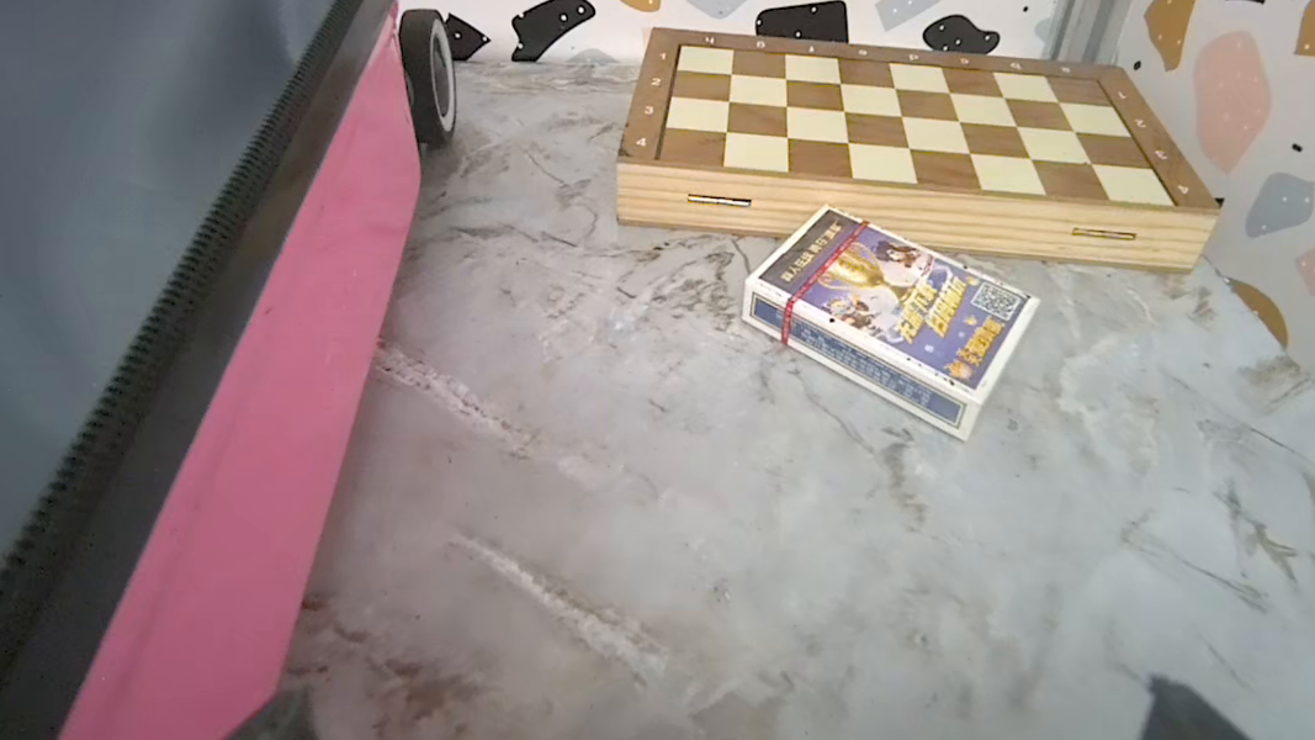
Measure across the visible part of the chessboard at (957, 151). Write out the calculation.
Real size ≈ 23.7 cm
Edge pixels: (627, 124), (1194, 171)
Size in the image = √((1194 - 627)² + (171 - 124)²) = 569 px
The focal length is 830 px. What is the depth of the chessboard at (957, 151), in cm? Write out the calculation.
Distance = focal length × real size / size in the image = 830 × 23.7 / 569 = 34.6 cm
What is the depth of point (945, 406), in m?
0.26
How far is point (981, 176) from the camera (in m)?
0.33
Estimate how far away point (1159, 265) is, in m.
0.34
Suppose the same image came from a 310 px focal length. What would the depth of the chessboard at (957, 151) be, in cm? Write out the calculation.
Distance = focal length × real size / size in the image = 310 × 23.7 / 569 = 12.9 cm
